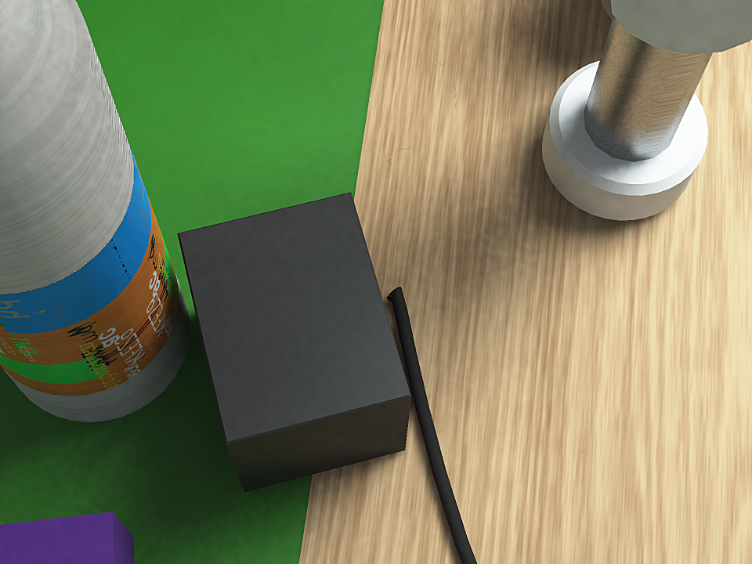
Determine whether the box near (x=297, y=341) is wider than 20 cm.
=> no
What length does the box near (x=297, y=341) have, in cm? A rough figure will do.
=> 12 cm
